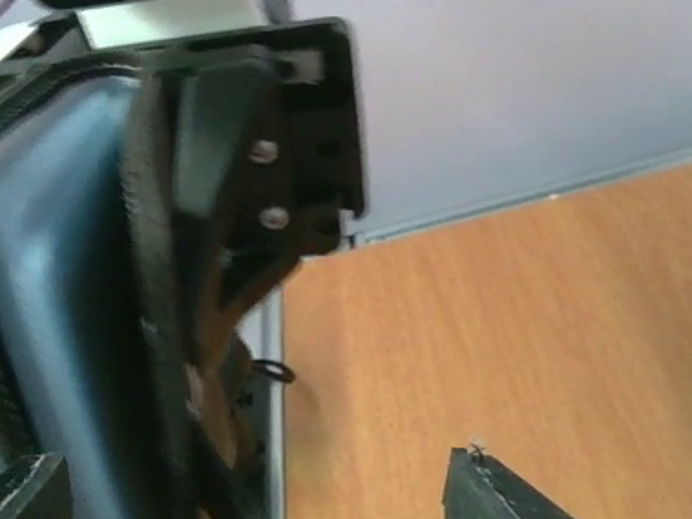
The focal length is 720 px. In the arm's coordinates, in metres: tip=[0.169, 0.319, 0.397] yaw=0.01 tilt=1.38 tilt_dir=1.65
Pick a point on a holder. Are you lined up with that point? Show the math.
Holder: pixel (52, 353)
Spot straight below the gripper: below the image
Offset right in the image ≈ -0.020 m
Offset up in the image ≈ 0.008 m
Image right, in the arm's axes = (cos(yaw), sin(yaw)) = (cos(0.01), sin(0.01)) = (1.000, 0.010)
Image up, in the arm's axes = (-sin(yaw), cos(yaw)) = (-0.010, 1.000)
Move = offset right × image right + offset up × image up = -0.020 × (1.000, 0.010) + 0.008 × (-0.010, 1.000) = (-0.020, 0.008) m
Target = tip + move = (0.169, 0.319) + (-0.020, 0.008) = (0.149, 0.327) m
Length of the move = √((-0.020)² + 0.008²) = 0.022 m
Lined up (within 0.02 m)? 0.022 ≥ 0.02, so no
